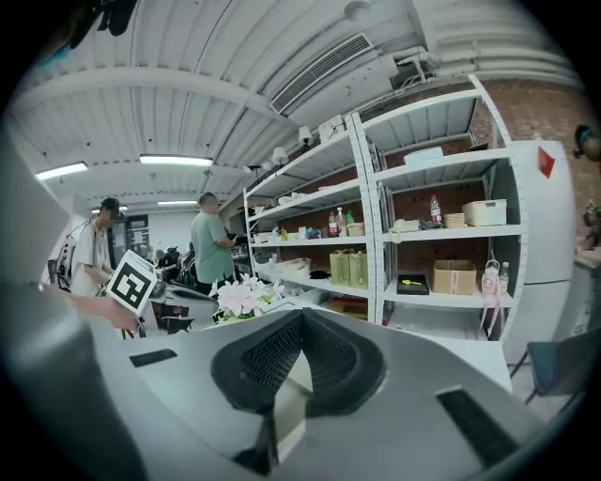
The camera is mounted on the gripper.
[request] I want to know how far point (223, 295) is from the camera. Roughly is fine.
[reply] 0.3 meters.
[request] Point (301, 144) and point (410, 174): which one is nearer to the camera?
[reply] Point (410, 174).
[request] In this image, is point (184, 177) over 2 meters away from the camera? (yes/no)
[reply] Yes.
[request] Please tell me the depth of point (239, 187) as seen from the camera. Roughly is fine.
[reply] 3.9 meters.
